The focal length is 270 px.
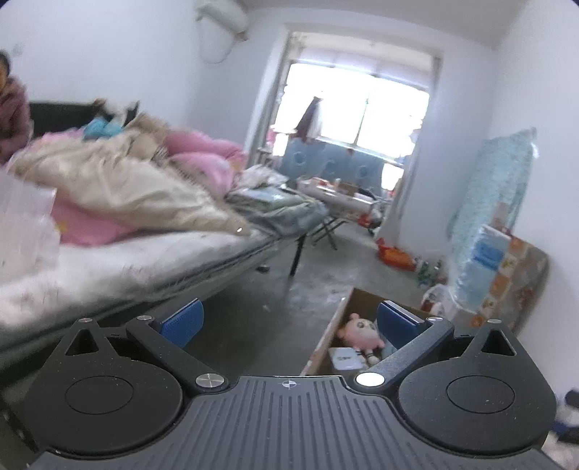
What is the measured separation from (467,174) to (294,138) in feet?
8.584

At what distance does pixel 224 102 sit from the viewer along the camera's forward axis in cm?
299.8

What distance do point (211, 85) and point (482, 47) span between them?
3.240m

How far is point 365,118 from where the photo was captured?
3663mm

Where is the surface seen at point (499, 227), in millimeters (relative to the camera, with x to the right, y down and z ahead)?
(1013, -60, 1031)

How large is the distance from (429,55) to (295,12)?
66.89 inches

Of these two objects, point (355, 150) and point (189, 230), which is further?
point (355, 150)

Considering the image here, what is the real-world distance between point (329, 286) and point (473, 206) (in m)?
1.396

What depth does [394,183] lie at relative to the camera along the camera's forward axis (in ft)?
12.308

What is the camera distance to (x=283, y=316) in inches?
53.34

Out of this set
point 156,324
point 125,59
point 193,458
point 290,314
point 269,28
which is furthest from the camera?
point 269,28

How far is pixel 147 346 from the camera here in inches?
2.81

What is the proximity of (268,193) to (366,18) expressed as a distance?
2707 millimetres

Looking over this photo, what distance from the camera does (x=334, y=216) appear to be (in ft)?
8.696

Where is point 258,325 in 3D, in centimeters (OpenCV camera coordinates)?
(-15.3, 40.7, 123.8)

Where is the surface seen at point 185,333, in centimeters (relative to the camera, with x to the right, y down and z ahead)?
(-4.6, 4.1, 10.7)

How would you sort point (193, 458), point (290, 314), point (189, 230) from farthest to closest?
point (290, 314), point (189, 230), point (193, 458)

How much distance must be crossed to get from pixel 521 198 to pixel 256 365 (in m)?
1.611

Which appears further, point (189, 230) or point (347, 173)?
point (347, 173)

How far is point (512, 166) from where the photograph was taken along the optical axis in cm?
126.2

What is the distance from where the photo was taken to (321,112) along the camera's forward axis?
354.6 centimetres

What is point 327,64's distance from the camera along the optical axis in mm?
3530

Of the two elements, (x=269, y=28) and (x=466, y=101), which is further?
(x=269, y=28)
